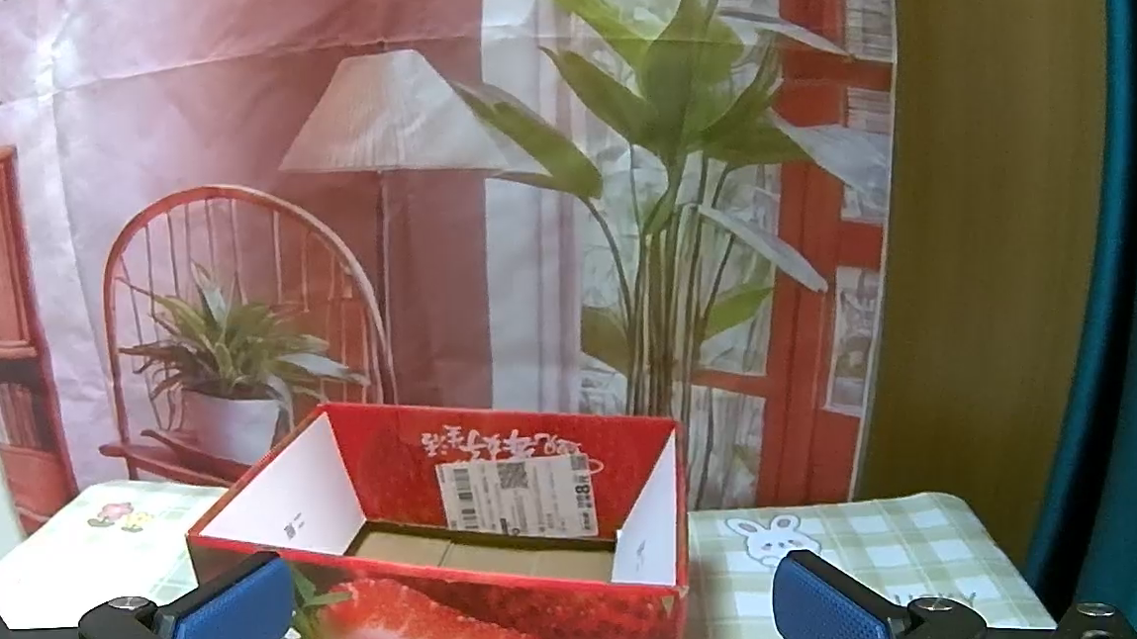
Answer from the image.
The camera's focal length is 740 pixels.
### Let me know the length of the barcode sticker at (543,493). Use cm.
approx. 13.2cm

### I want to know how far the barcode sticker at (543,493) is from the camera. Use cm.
approx. 62.5cm

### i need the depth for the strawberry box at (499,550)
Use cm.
approx. 63.9cm

